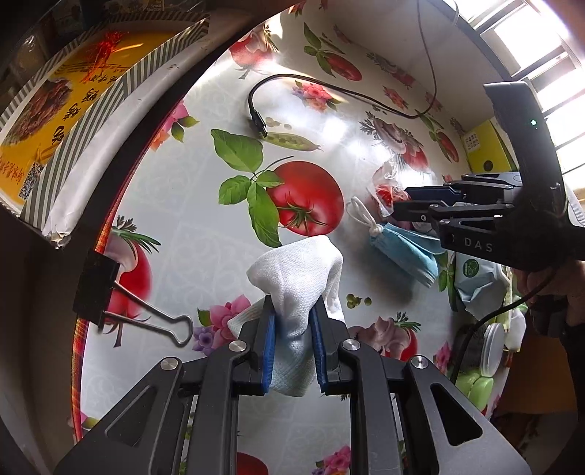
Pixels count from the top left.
lens-to-spot at pixel column 269, row 348 distance (centimetres): 8.2
lens-to-spot at pixel column 451, row 300 distance (centimetres): 22.6
lens-to-spot at pixel column 381, row 370 distance (centimetres): 6.4
lens-to-spot at pixel column 149, row 126 distance (centimetres): 16.6
